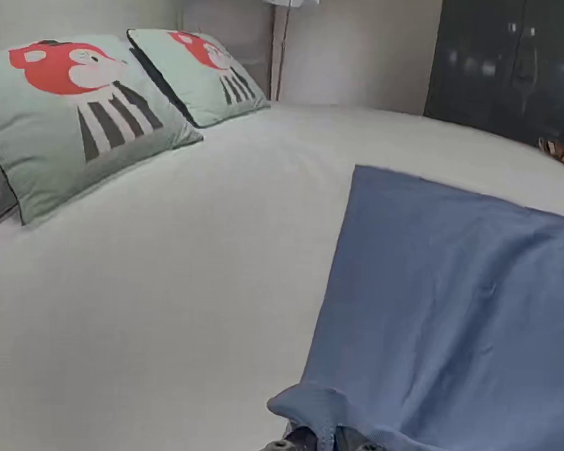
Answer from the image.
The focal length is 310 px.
Query: Between point (486,135) and point (403,25), which is further from where the shot was taken?
Result: Point (403,25)
Query: What's nearer the camera in this picture, point (87,315) or point (335,69)?
Result: Point (87,315)
Query: what depth is point (281,313) at
Result: 8.5 in
